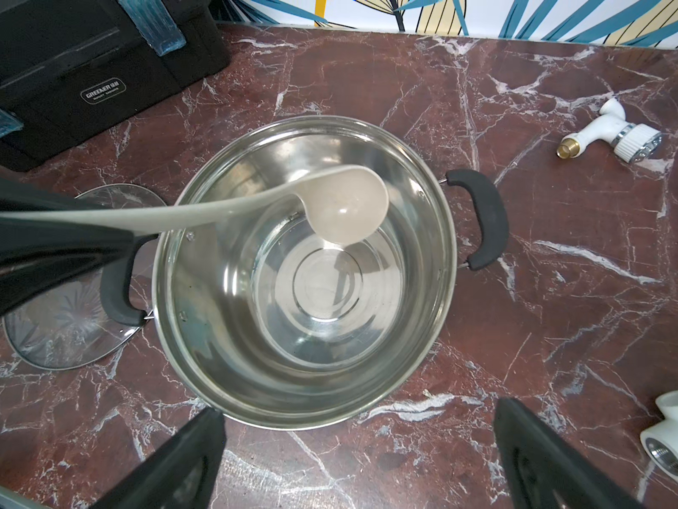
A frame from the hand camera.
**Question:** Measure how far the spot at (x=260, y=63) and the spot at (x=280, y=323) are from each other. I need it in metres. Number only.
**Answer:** 0.423

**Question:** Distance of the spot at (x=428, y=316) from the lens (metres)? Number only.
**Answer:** 0.225

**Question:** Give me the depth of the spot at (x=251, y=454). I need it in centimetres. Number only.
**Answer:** 30.9

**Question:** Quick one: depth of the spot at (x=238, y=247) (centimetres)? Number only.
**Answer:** 33.7

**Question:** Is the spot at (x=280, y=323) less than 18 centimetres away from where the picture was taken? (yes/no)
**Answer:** No

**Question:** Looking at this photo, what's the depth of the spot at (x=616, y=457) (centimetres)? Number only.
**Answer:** 25.3

